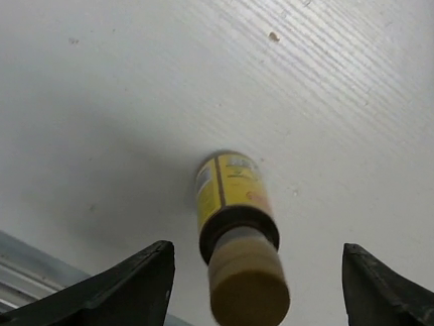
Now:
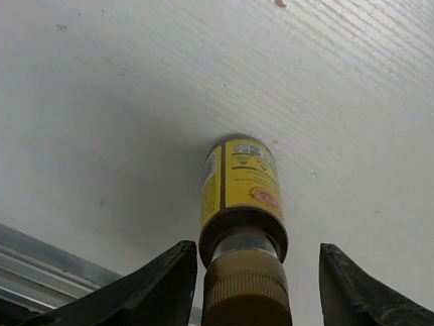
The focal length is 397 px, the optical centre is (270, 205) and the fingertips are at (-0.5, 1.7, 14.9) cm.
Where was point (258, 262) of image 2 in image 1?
[261, 247]
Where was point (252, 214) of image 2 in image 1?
[249, 212]
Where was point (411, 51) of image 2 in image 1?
[385, 88]
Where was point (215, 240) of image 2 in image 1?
[216, 235]
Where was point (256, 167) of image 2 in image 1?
[249, 176]
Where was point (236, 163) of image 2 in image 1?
[230, 172]
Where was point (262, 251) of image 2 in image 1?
[263, 240]
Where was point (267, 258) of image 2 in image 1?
[267, 246]
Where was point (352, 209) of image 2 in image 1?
[330, 226]
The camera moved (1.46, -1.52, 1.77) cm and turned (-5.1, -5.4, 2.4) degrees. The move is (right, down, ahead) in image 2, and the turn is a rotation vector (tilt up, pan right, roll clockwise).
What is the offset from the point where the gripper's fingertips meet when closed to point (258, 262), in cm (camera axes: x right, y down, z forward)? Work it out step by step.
Match in image 1: (261, 247)
Lens distortion: small
Corrected for the turn = (261, 247) rotated by (5.1, 5.4, -2.4) degrees = (299, 211)
Disparity in y = 211 - 262 = -51 px
Pixels from centre = 211 - 205 = 6 px
Depth = (focal length × move down - pixels from centre × move ahead) / disparity = (397 × (-1.52) - 6 × 1.77) / (-51) = (-603.44 - 10.62) / (-51) = -614.06 / (-51) = 12.0 cm
Right of the camera = (x - centre x) × depth / focal length = (258 - 270) × 12.0 / 397 = -0.4 cm
Down from the camera = (y - centre y) × depth / focal length = (262 - 205) × 12.0 / 397 = 1.7 cm
Offset = (right, down, depth) - fingertips = (-0.4, 1.7, 12.0) - (-0.5, 1.7, 14.9) = (0.1, 0.0, -2.9) cm
If I closed now, would that point be between the fingertips? no
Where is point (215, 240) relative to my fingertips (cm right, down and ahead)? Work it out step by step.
Match in image 1: (216, 235)
Lens distortion: small
Corrected for the turn = (216, 235) rotated by (5.1, 5.4, -2.4) degrees = (254, 201)
Disparity in x = 254 - 215 = 39 px
Pixels from centre = 254 - 270 = -16 px
Depth = (focal length × move right - pixels from centre × move ahead) / disparity = (397 × 1.46 - (-16) × 1.77) / 39 = (579.62 - (-28.32)) / 39 = 607.94 / 39 = 15.6 cm
Right of the camera = (x - centre x) × depth / focal length = (215 - 270) × 15.6 / 397 = -2.2 cm
Down from the camera = (y - centre y) × depth / focal length = (240 - 205) × 15.6 / 397 = 1.4 cm
Offset = (right, down, depth) - fingertips = (-2.2, 1.4, 15.6) - (-0.5, 1.7, 14.9) = (-1.7, -0.3, 0.7) cm
If I closed now, would that point be between the fingertips? maybe
